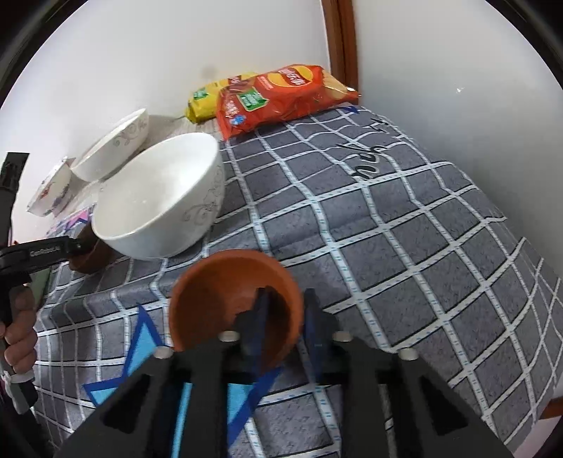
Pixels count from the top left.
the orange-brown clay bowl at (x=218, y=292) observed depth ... 5 inches.
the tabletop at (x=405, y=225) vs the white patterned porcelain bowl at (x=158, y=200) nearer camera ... The tabletop.
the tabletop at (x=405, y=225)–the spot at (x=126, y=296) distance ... 9 inches.
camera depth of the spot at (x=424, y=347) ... 4 inches.
